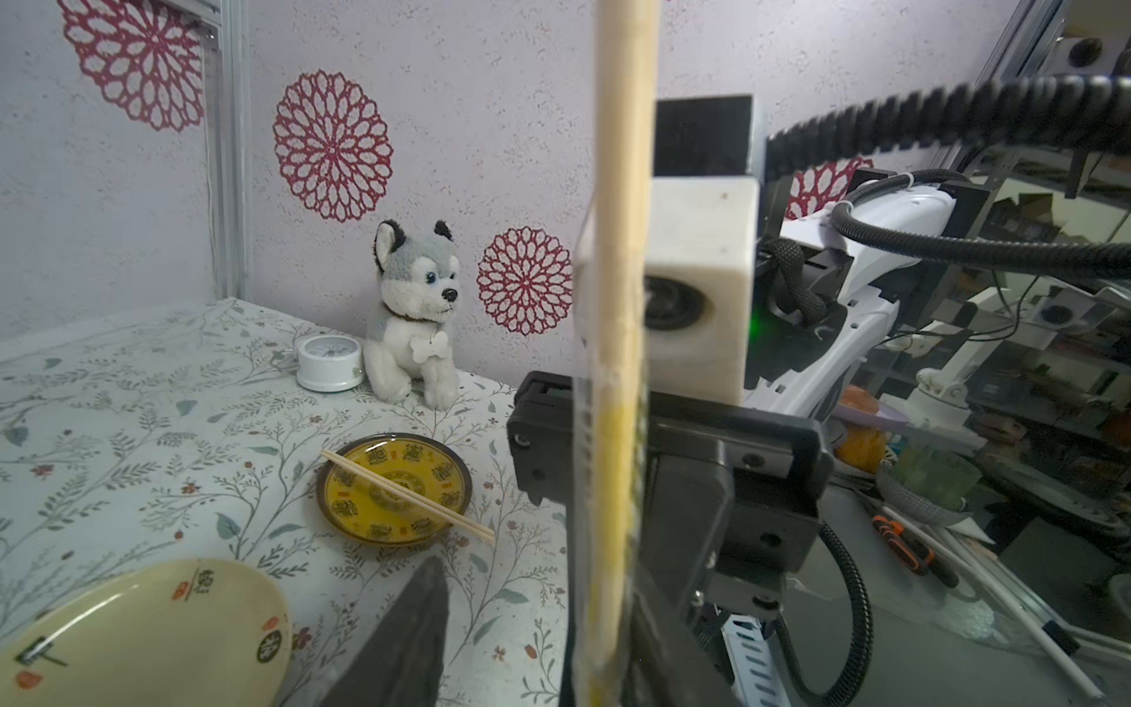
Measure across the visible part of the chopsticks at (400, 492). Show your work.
Actual span ≈ 20.0 cm
Endpoints: (320, 453), (494, 538)
Span in pixels = √((494 - 320)² + (538 - 453)²) = 194 px
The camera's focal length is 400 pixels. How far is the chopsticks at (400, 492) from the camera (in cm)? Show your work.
Depth = focal length × actual span / span in pixels = 400 × 20.0 / 194 = 41.2 cm
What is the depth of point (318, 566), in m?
0.327
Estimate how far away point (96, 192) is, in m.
0.537
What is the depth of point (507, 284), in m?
0.686
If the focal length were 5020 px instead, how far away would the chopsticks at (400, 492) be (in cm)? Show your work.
Depth = focal length × actual span / span in pixels = 5020 × 20.0 / 194 = 517.5 cm
